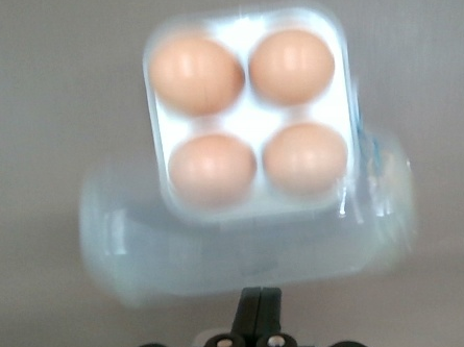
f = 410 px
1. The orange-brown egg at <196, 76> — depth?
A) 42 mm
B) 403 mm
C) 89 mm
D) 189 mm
D) 189 mm
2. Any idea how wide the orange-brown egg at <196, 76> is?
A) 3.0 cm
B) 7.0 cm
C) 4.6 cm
C) 4.6 cm
